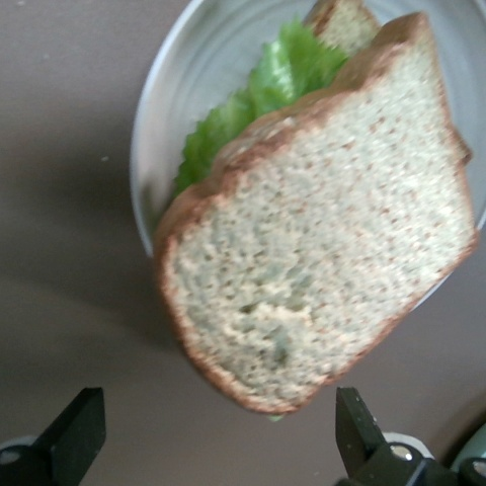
Estimate the camera's range to the plate.
1: 36.2cm 2: 7.8cm 3: 77.9cm 4: 16.8cm

4

how wide the top slice is?
1: 13.0cm 2: 6.2cm 3: 3.0cm

1

